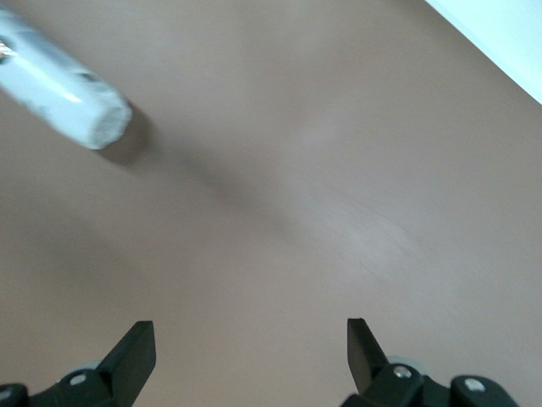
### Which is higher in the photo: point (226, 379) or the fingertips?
The fingertips.

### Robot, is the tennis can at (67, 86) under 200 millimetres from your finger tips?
Nope.

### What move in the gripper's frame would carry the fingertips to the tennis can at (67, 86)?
Left 182 millimetres / up 154 millimetres / forward 164 millimetres.

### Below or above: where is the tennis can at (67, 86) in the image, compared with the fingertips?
Above.

